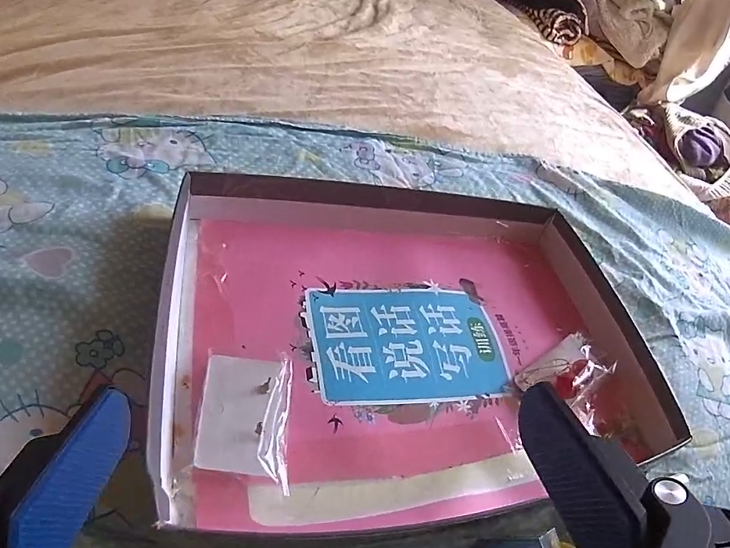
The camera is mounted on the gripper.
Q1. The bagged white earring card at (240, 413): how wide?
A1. 0.041 metres or so.

